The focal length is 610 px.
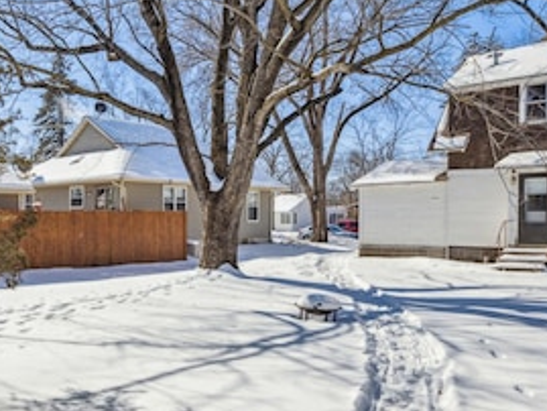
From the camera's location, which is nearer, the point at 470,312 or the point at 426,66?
the point at 470,312

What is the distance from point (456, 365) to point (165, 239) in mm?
12488

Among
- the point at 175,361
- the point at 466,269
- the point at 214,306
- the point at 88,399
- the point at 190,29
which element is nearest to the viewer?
the point at 88,399

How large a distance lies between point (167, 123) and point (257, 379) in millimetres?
8420

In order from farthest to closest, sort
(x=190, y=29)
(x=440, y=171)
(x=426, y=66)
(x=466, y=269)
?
1. (x=440, y=171)
2. (x=466, y=269)
3. (x=190, y=29)
4. (x=426, y=66)

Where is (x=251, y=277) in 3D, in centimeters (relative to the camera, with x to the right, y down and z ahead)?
(-50, 143, 1218)

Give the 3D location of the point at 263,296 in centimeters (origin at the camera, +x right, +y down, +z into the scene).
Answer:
(-22, 150, 1019)

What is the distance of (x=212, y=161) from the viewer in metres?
13.8

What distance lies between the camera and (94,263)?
15767 millimetres

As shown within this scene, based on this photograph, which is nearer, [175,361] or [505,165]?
[175,361]

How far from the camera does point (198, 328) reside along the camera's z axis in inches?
290

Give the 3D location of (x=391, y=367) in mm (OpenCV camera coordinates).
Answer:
(1075, 1553, 6129)

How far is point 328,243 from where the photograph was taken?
29.6 m

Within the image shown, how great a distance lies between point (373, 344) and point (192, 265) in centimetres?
1017

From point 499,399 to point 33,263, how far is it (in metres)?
12.2

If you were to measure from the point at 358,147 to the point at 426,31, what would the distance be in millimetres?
44623

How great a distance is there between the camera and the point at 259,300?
32.0 ft

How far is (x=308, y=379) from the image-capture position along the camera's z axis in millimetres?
5438

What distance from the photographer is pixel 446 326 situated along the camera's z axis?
330 inches

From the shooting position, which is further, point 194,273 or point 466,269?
point 466,269

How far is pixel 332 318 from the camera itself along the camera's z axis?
8.46 meters

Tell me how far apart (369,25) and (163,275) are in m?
6.64

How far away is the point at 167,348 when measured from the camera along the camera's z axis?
631 centimetres
